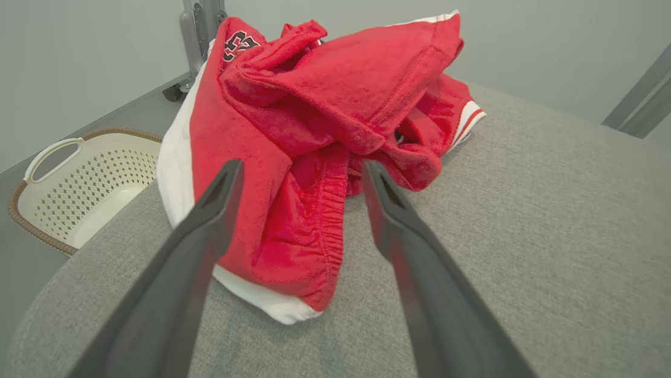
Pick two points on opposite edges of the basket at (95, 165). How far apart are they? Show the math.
Physical span ≈ 24.8 cm
Edges: (26, 230), (135, 130)
Span in the image = √((135 − 26)² + (230 − 130)²) = 148 px
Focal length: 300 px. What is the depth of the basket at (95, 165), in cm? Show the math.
Distance = focal length × physical span ÷ span in the image = 300 × 24.8 ÷ 148 = 50.3 cm
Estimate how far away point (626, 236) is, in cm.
20.2
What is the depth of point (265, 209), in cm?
14.1
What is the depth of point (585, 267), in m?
0.19
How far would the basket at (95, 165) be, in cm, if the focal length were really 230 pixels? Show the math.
Distance = focal length × physical span ÷ span in the image = 230 × 24.8 ÷ 148 = 38.5 cm
